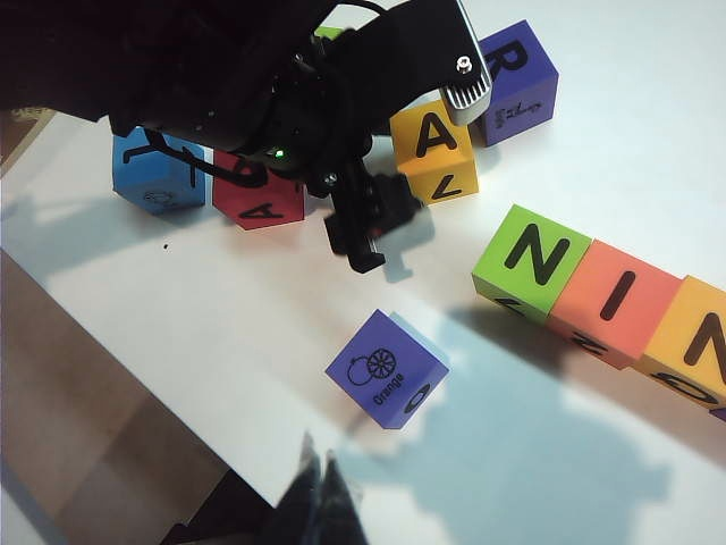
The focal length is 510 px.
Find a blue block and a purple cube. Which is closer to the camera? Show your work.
Blue block: at (152, 181), depth ≈ 40.5 cm
Purple cube: at (383, 369), depth ≈ 31.7 cm
Depths: 31.7 < 40.5
Closer: purple cube
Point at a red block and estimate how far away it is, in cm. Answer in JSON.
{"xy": [276, 203], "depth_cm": 38.7}
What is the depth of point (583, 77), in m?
0.39
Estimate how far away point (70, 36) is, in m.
0.17
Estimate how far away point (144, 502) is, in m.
1.30
